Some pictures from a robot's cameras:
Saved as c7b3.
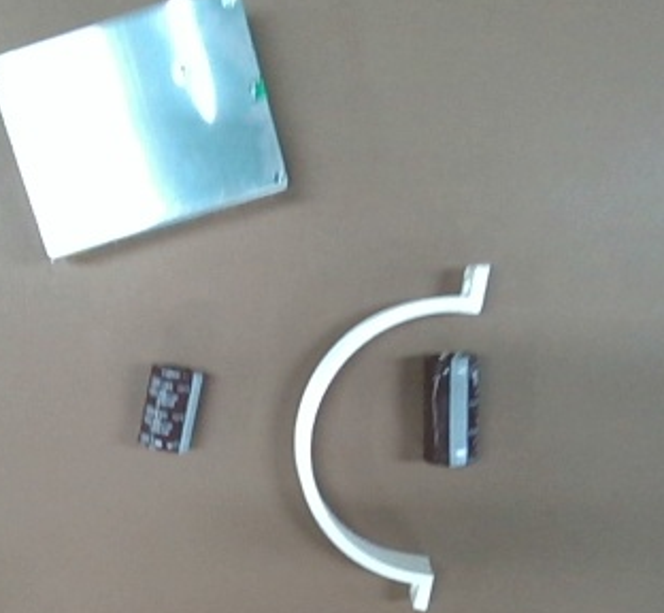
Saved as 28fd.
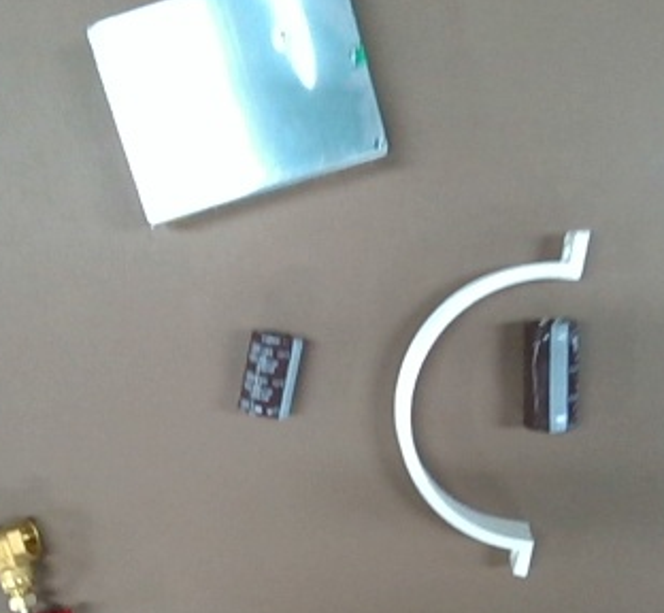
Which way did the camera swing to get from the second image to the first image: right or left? Right.
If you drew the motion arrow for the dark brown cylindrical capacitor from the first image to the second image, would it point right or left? Right.
